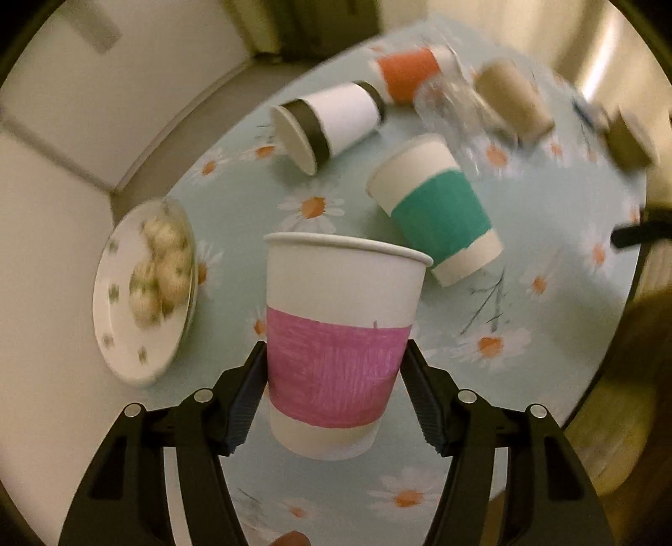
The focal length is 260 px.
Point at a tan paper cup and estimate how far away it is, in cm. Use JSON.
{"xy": [341, 298], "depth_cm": 8.3}
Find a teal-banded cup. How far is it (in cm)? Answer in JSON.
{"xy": [421, 186], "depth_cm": 14.9}
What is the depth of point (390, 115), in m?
0.24
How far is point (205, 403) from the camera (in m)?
0.07
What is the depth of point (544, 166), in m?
0.20
